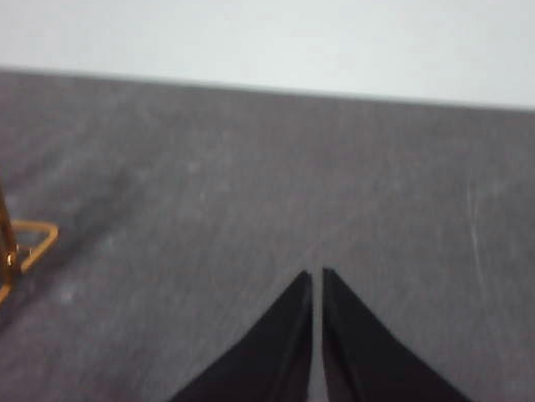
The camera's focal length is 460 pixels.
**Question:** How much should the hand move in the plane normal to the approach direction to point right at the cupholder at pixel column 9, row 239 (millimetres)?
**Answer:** Left by 243 mm and down by 109 mm.

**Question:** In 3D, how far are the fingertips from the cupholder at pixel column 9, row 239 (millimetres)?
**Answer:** Roughly 347 mm.

